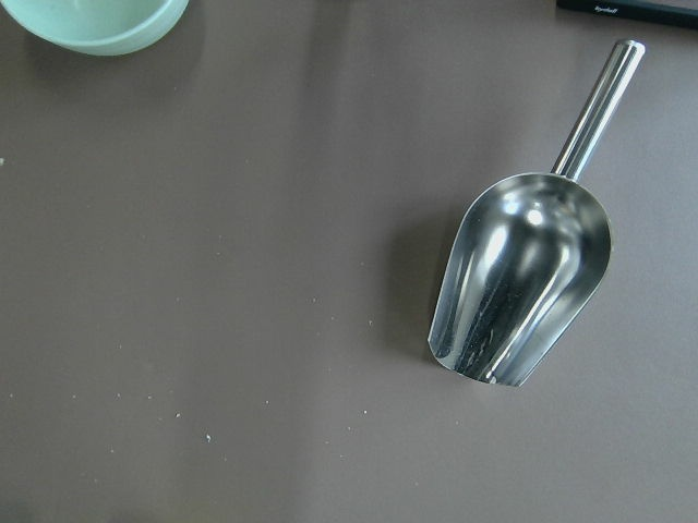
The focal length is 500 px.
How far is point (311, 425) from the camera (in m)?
0.359
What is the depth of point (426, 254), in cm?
36.3
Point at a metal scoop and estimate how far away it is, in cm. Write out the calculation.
Pixel: (531, 247)
Endpoints: (507, 177), (609, 257)
Apparent size = sqrt((609 - 507)**2 + (257 - 177)**2) = 130 px
Actual size ~ 8.2 cm
Distance = focal length * actual size / apparent size = 500 * 8.2 / 130 = 31.5 cm
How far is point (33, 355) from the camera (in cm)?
36.5
